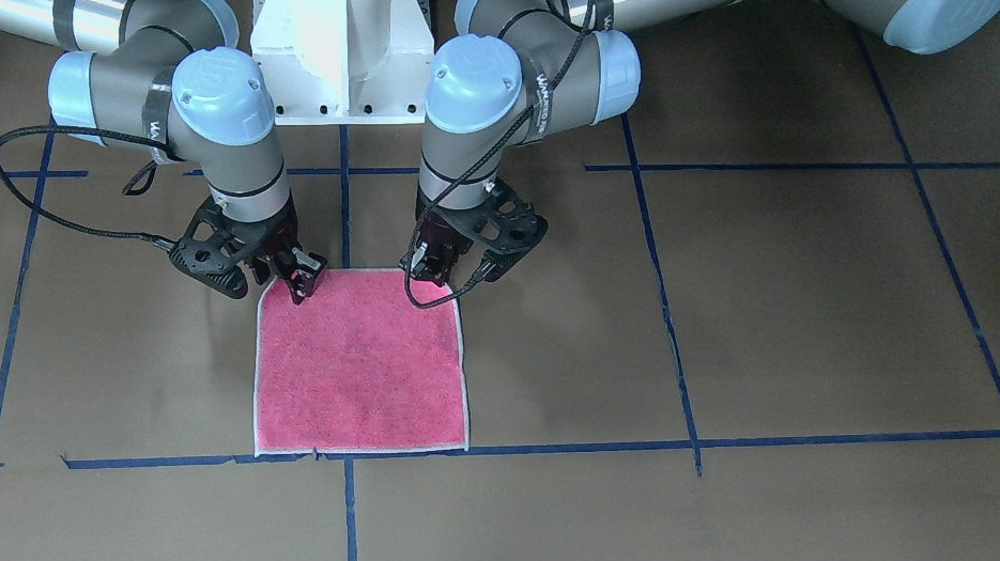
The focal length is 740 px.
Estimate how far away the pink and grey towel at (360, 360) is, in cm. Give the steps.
Endpoints: (255, 365), (464, 355)
Actual span ≈ 24.8 cm
Span in pixels = √((464 − 255)² + (365 − 355)²) = 209 px
Distance from the camera = focal length × actual span / span in pixels = 740 × 24.8 / 209 = 87.8 cm
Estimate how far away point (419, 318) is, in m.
0.906
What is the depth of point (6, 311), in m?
0.886
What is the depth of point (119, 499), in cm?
80.5
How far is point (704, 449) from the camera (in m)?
0.854
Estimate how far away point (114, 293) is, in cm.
90.6
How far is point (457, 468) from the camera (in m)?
0.834
